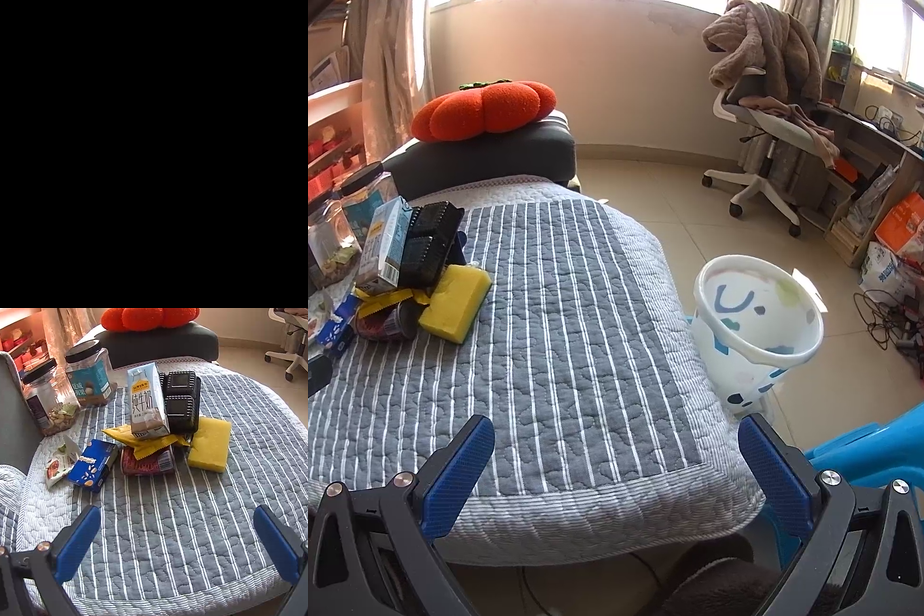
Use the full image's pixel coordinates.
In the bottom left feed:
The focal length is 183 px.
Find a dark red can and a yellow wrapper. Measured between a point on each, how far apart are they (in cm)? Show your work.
Dark red can: at (147, 462), depth ~ 27.2 cm
Yellow wrapper: at (140, 441), depth ~ 26.0 cm
Offset in the image plane ~ 3.2 cm
Depth offset = 27.2 - 26.0 = 1.2 cm
Distance = sqrt(offset in the image plane**2 + depth offset**2) = sqrt(3.2**2 + 1.2**2) = 3.4 cm
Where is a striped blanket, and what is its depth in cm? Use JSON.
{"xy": [184, 530], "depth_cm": 24.1}
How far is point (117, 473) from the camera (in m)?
0.30
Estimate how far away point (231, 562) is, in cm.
20.6
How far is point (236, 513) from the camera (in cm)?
25.1
